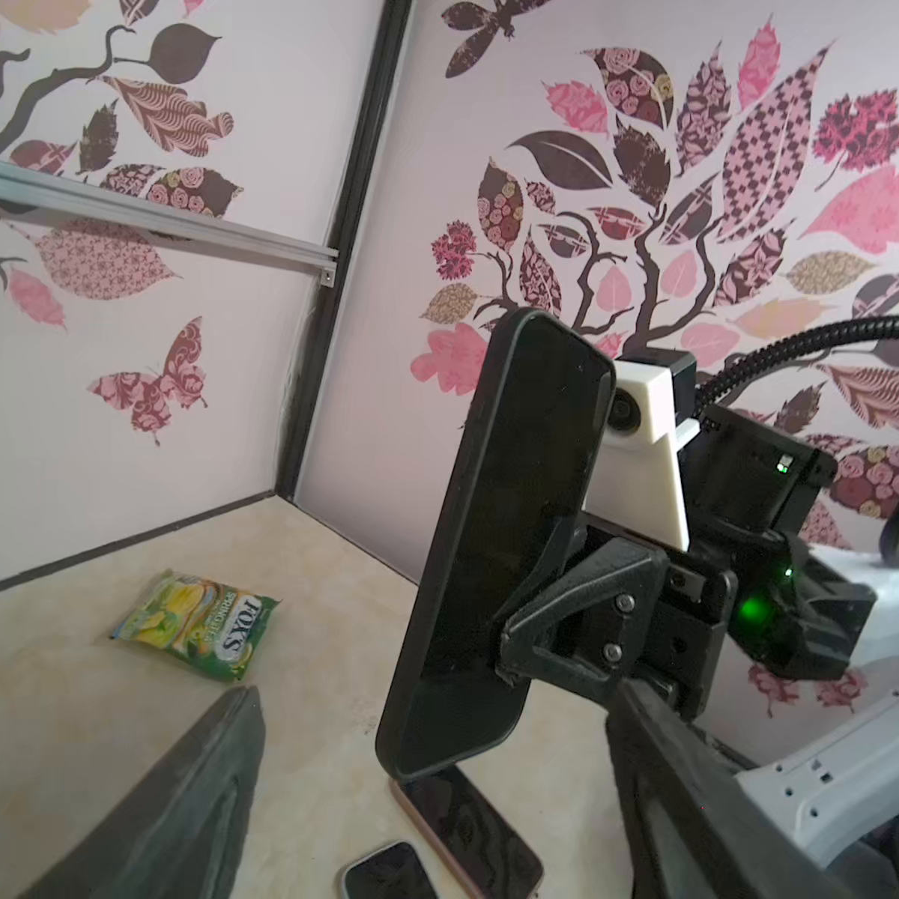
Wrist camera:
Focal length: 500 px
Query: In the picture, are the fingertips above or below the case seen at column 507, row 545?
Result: In the picture, the fingertips are below the case seen at column 507, row 545.
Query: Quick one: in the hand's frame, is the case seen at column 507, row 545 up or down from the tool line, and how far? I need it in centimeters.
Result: It's 2.3 centimeters down in the gripper's frame.
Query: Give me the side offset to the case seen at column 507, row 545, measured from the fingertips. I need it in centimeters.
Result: Best guess: 2.8 centimeters to the right.
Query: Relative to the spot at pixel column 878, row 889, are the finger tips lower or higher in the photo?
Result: The finger tips are higher in the photo.
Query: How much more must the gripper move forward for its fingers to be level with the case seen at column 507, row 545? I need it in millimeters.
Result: 76 millimeters from the fingertips.
